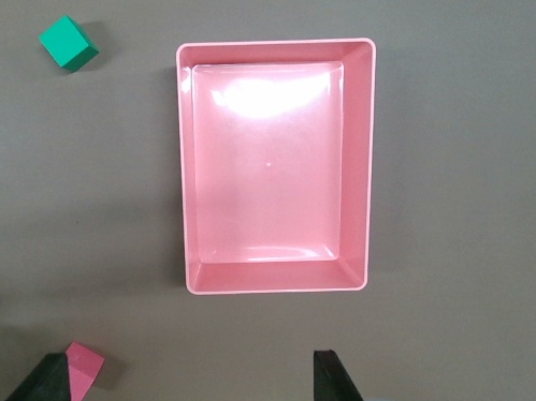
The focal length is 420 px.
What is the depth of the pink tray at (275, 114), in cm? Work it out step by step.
True span ≈ 32.3 cm
Edge pixels: (275, 42), (283, 290)
Apparent span = √((283 − 275)² + (290 − 42)²) = 248 px
Distance = focal length × true span / apparent span = 420 × 32.3 / 248 = 54.7 cm
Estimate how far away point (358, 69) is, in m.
0.546
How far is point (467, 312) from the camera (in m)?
0.663
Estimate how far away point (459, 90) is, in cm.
59.6
